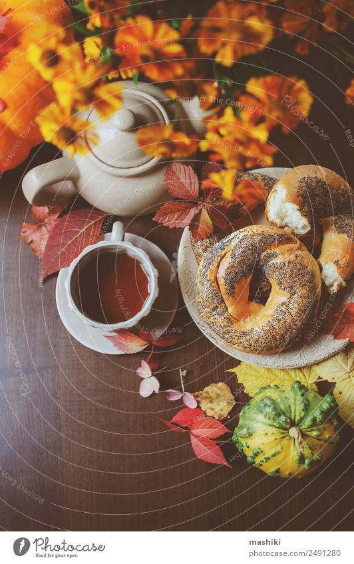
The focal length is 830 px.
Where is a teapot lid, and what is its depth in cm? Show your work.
Pixel: (126, 129)
Opposite edges: (103, 162), (150, 95)
Span in pixels = sqrt((150 - 103)**2 + (162 - 95)**2) = 82 px
True span ~ 8.3 cm
Depth = focal length * true span / span in pixels = 830 * 8.3 / 82 = 84.0 cm
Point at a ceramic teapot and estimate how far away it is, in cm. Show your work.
Pixel: (114, 160)
Opposite edges: (38, 205), (181, 107)
Span in pixels = sqrt((181 - 38)**2 + (205 - 107)**2) = 173 px
True span ~ 17.9 cm
Depth = focal length * true span / span in pixels = 830 * 17.9 / 173 = 85.9 cm
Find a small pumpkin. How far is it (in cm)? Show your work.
Pixel: (288, 430)
Opposite edges: (232, 438), (337, 422)
Span in pixels = sqrt((337 - 232)**2 + (438 - 422)**2) = 106 px
True span ~ 10.7 cm
Depth = focal length * true span / span in pixels = 830 * 10.7 / 106 = 83.8 cm
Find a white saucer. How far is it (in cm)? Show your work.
Pixel: (148, 322)
Opposite edges: (68, 330), (176, 277)
Span in pixels = sqrt((176 - 68)**2 + (330 - 277)**2) = 120 px
True span ~ 12.8 cm
Depth = focal length * true span / span in pixels = 830 * 12.8 / 120 = 88.5 cm
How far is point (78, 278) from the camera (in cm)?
85.5
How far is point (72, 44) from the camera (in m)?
0.891
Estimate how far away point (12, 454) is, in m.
0.891
